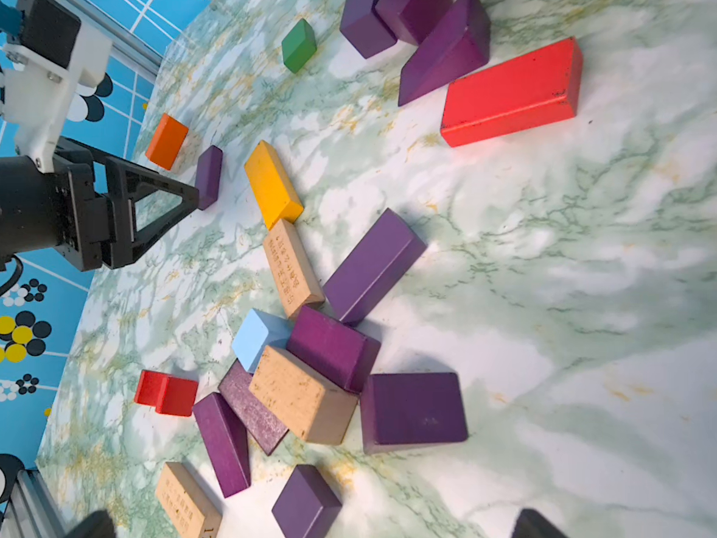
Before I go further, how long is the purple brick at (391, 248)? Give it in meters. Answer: about 0.059 m
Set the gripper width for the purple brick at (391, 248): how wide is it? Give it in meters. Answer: about 0.030 m
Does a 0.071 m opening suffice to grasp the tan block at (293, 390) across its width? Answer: yep
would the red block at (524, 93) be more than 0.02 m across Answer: yep
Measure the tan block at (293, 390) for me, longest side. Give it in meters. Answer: about 0.061 m
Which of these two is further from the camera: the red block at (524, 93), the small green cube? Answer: the small green cube
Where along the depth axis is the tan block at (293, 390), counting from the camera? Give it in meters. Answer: about 0.219 m
